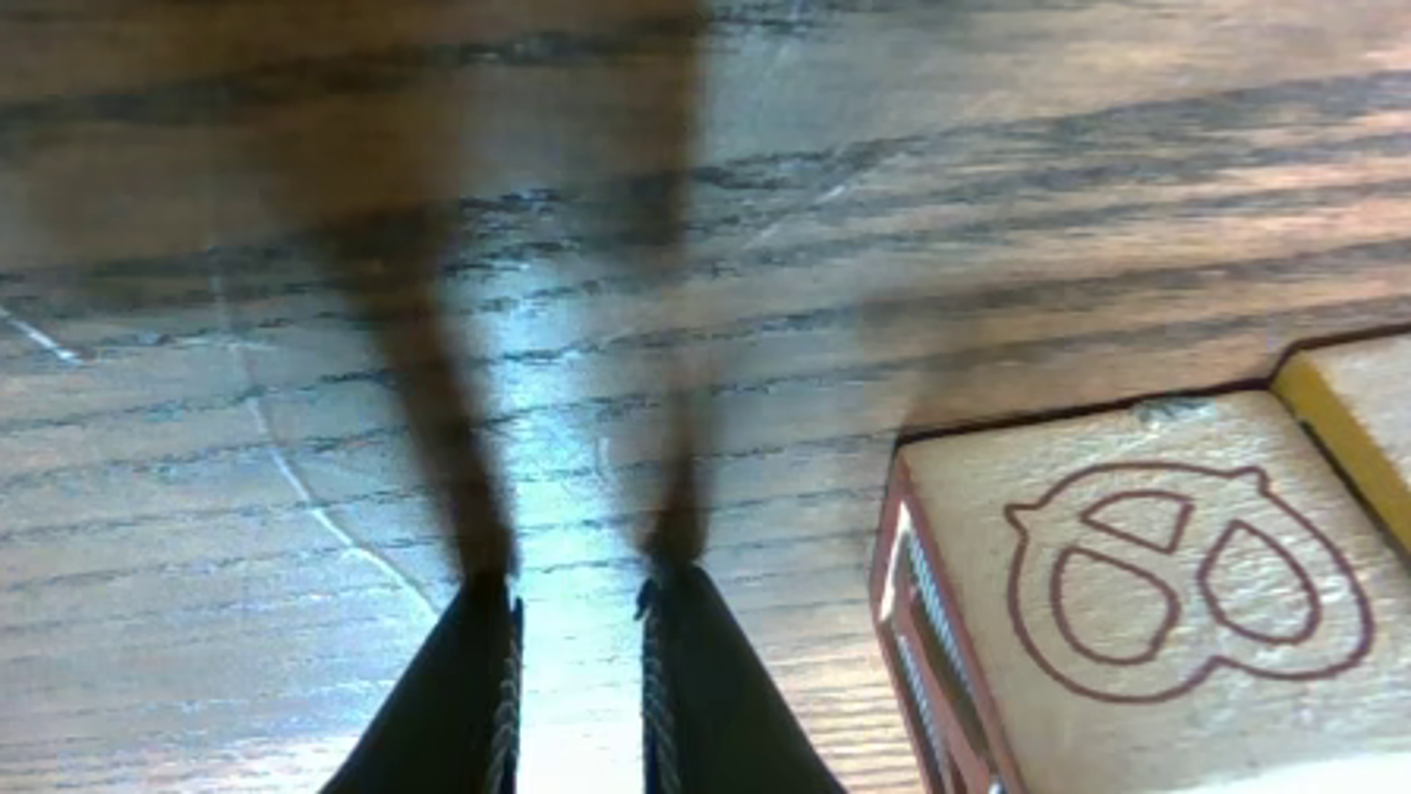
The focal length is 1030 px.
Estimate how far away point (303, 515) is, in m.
0.083
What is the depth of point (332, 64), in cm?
5.3
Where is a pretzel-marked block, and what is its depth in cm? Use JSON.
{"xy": [1173, 650], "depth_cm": 6.7}
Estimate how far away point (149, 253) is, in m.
0.062
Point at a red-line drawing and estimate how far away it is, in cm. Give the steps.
Location: (1214, 578)
Edges: (1008, 587), (1351, 575)
Span in pixels = √((1351 − 1008)² + (587 − 575)²) = 343 px
True span ≈ 2.3 cm
Distance = focal length × true span / span in pixels = 1030 × 2.3 / 343 = 6.9 cm
